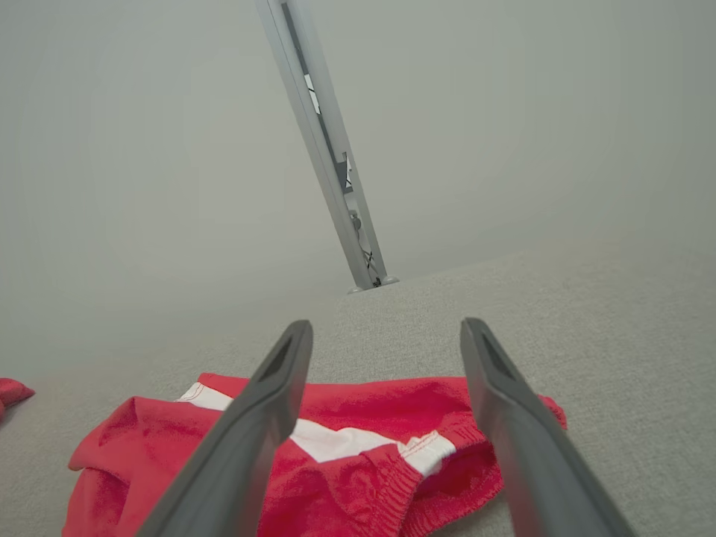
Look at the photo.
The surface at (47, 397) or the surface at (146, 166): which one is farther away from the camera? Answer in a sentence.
The surface at (146, 166) is more distant.
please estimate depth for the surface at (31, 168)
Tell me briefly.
Depth: 27.0 inches.
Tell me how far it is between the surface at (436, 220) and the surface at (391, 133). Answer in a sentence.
My estimate is 6.9 inches.
